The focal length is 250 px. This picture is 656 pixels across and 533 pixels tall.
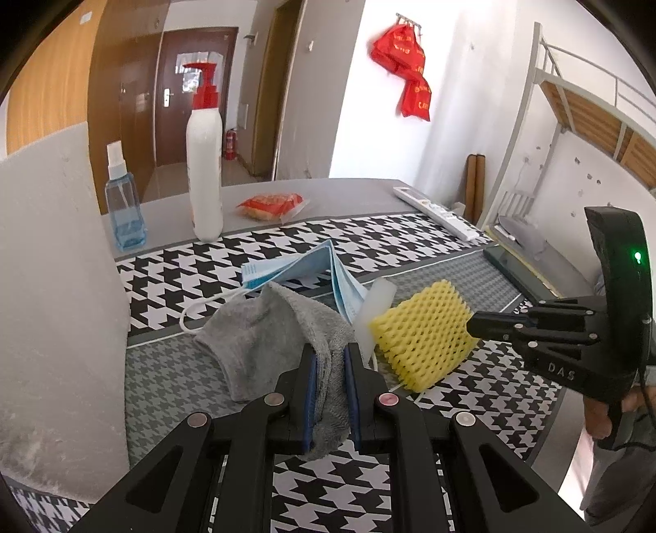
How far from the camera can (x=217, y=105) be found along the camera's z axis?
18.9cm

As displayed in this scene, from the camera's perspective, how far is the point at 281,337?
0.452 feet

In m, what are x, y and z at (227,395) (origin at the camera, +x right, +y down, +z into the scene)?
(-0.067, 0.072, 0.143)

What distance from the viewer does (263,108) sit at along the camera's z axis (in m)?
2.046

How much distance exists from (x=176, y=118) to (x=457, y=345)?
380.7 centimetres

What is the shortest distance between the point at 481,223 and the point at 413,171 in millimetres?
631

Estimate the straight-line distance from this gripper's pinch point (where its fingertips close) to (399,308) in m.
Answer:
0.082

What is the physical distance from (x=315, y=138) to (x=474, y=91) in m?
1.359

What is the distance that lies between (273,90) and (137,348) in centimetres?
271.9

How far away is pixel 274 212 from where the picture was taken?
30.1cm

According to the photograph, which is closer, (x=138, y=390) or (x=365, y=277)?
(x=138, y=390)

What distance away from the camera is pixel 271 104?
2.038m

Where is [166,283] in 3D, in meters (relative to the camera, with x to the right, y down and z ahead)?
(-0.155, -0.001, 0.204)

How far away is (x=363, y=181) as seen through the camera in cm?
51.6

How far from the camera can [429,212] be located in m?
0.416

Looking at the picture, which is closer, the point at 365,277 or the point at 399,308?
the point at 399,308

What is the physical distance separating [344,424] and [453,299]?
0.534 ft

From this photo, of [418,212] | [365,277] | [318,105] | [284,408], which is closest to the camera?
[284,408]

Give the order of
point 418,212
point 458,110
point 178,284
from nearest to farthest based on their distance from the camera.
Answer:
point 178,284
point 418,212
point 458,110

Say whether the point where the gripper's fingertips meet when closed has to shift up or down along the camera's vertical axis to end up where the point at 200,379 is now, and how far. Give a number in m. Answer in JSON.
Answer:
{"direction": "down", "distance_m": 0.029}

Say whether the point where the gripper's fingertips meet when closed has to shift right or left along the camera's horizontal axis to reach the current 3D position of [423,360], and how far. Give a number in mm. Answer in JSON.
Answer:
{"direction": "right", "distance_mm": 69}

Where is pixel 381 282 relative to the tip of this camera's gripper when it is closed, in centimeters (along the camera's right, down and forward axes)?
(4.7, -3.7, 9.3)

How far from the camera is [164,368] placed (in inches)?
5.69

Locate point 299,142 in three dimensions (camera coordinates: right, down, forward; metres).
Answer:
(-0.208, -0.973, 1.516)

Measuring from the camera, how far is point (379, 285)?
22.1cm

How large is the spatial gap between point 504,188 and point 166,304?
1566 millimetres

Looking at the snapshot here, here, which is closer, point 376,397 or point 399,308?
point 376,397
